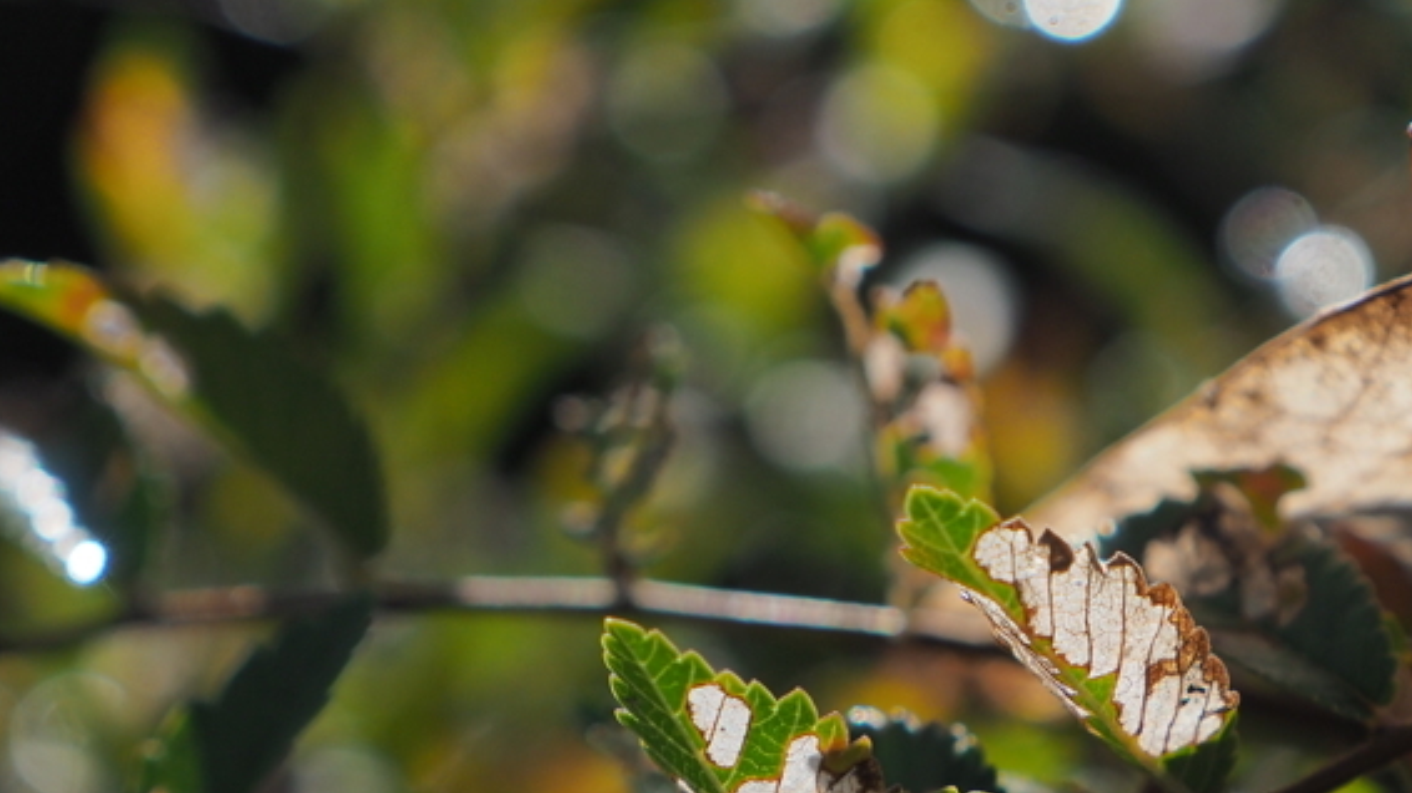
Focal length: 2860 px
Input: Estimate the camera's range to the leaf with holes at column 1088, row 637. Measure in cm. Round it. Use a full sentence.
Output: The camera sees the leaf with holes at column 1088, row 637 at a depth of 13 centimetres.
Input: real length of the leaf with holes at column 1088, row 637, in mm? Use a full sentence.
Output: Based on the photo, the length of the leaf with holes at column 1088, row 637 is estimated at 18 millimetres.
